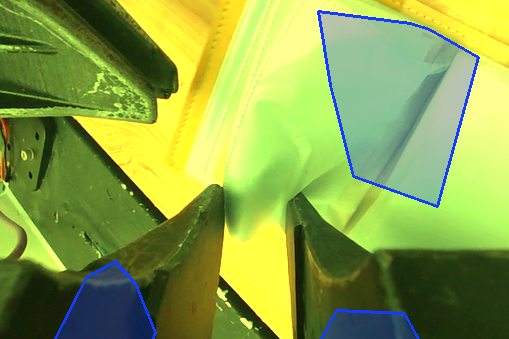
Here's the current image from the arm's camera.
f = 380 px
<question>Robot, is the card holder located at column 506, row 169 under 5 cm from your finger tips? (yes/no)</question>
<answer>no</answer>
